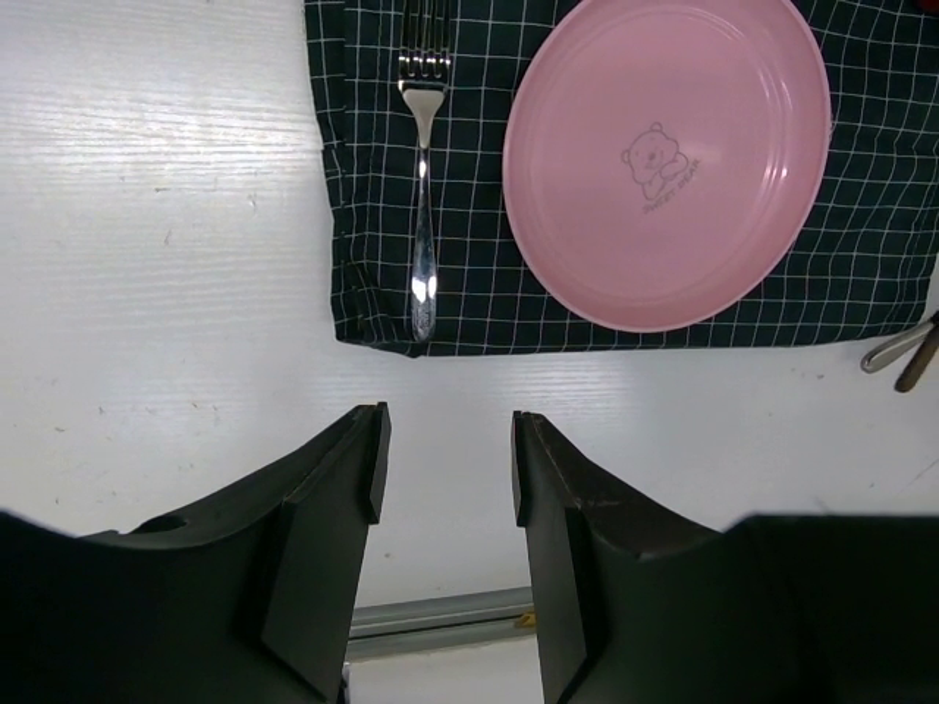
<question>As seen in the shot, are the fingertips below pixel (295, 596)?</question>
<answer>No.</answer>
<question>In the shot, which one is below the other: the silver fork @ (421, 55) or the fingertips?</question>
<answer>In the shot, the fingertips are below the silver fork @ (421, 55).</answer>
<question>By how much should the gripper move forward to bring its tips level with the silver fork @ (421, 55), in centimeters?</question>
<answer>The silver fork @ (421, 55) is 22.7 centimeters ahead.</answer>
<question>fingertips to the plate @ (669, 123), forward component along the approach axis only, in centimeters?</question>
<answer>The plate @ (669, 123) is 23.8 centimeters ahead.</answer>
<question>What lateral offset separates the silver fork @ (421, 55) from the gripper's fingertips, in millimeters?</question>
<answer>Approximately 21 millimeters to the left.</answer>
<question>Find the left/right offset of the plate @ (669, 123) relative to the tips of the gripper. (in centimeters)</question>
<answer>12.1 centimeters to the right, approximately.</answer>
